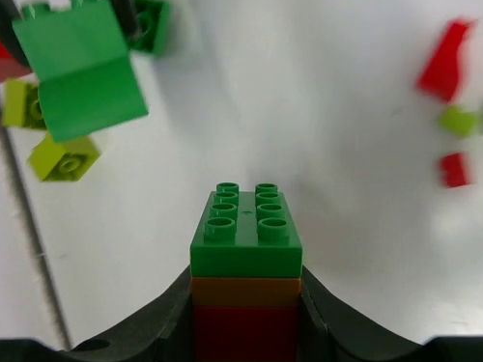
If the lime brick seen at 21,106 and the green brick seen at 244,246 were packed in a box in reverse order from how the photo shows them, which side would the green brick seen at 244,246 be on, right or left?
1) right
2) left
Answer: 2
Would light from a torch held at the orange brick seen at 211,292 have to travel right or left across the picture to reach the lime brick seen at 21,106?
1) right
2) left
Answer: 2
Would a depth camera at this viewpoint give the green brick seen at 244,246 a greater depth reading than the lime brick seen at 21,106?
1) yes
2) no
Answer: 2
